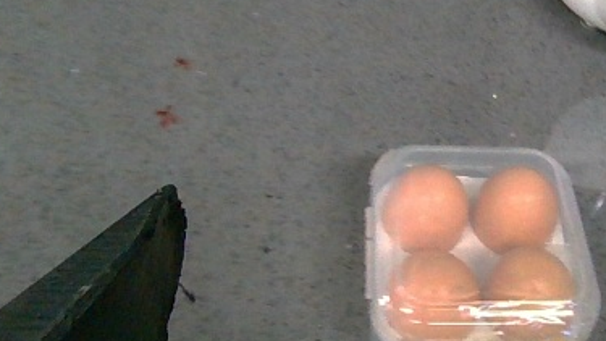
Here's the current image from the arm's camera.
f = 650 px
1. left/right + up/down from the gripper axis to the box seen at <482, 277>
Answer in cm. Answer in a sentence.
The gripper should go 3.2 centimetres to the right and 14.7 centimetres down.
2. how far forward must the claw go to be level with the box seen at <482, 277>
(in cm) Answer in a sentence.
The along-axis distance from the fingertips to the box seen at <482, 277> works out to 12.2 centimetres.
